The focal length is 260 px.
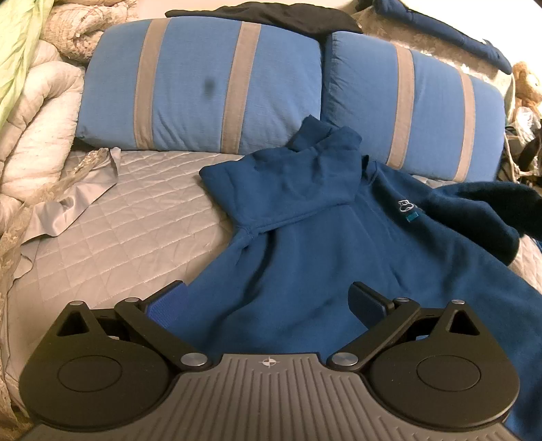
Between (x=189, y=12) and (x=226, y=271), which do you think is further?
(x=189, y=12)

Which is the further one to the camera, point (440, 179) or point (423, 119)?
point (440, 179)

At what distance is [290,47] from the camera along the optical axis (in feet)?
1.56

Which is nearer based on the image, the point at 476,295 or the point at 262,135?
the point at 476,295

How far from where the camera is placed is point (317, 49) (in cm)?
50.0

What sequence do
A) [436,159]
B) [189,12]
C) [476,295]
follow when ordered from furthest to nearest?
[436,159], [189,12], [476,295]

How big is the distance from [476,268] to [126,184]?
1.960 feet

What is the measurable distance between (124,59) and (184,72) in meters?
0.16

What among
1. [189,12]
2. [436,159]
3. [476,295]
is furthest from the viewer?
[436,159]

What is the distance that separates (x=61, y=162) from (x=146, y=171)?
202 millimetres

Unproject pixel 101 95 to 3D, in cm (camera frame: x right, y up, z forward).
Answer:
(-37.4, 28.0, 42.5)

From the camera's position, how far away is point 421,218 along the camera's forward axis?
357 mm

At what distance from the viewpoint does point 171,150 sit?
1.780 feet

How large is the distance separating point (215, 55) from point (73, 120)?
34.3cm

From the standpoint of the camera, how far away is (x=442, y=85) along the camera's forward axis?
0.47 m

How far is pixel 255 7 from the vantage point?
451 millimetres

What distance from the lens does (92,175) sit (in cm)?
42.3

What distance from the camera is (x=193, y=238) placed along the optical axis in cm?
32.5

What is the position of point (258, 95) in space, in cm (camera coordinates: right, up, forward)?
(-2.6, 26.0, 48.7)

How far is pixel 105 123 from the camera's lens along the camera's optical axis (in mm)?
451

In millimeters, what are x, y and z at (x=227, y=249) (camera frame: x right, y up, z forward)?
(-46, -30, 268)

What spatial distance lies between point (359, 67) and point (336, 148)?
0.726ft

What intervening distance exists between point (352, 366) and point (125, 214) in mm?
390
